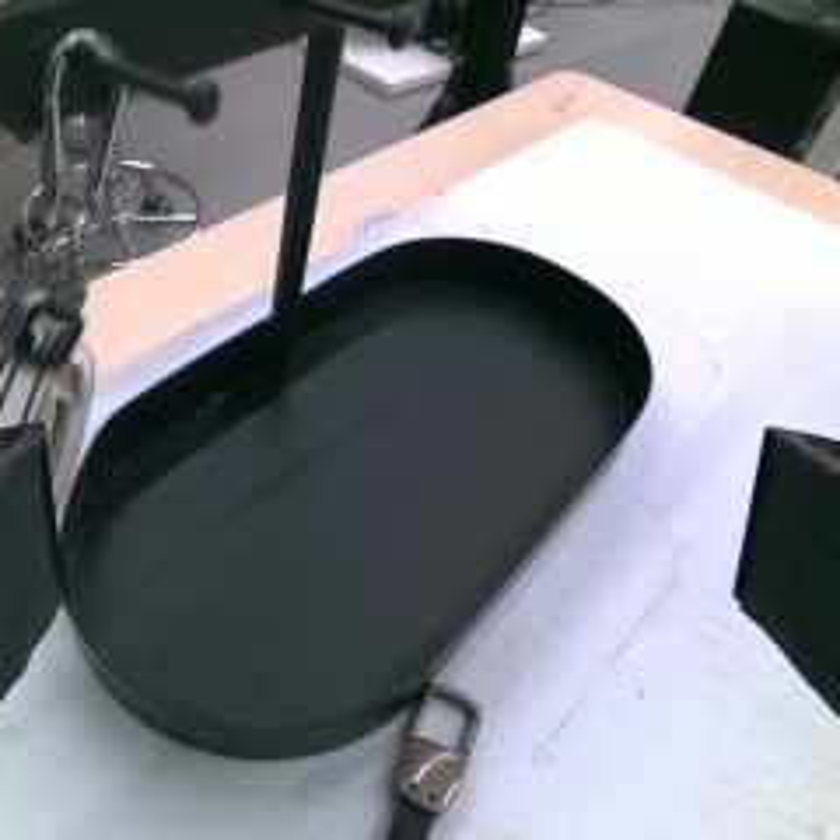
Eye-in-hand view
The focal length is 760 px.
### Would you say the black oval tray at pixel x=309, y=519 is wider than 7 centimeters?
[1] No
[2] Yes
[2] Yes

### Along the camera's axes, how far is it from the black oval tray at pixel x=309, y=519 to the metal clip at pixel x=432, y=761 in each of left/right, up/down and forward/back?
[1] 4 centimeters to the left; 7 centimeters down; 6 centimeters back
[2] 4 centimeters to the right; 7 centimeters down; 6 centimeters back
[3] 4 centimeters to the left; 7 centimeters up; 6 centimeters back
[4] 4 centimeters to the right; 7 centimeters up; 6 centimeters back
[2] 4 centimeters to the right; 7 centimeters down; 6 centimeters back

